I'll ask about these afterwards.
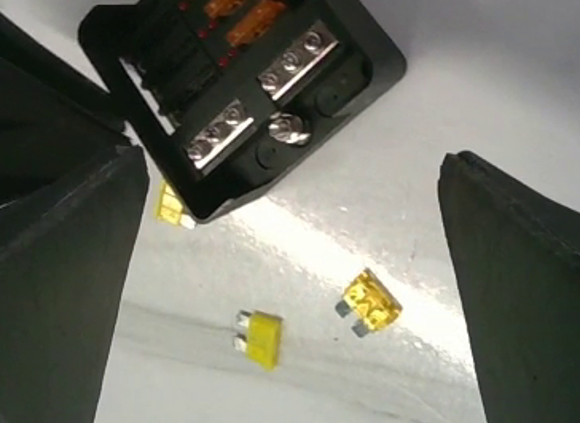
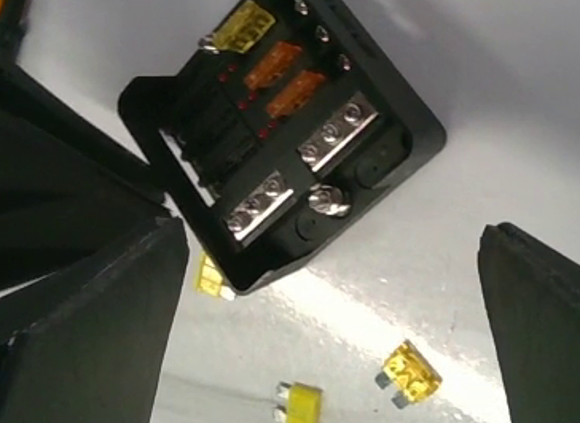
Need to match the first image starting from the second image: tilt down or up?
down
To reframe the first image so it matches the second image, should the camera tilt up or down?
up
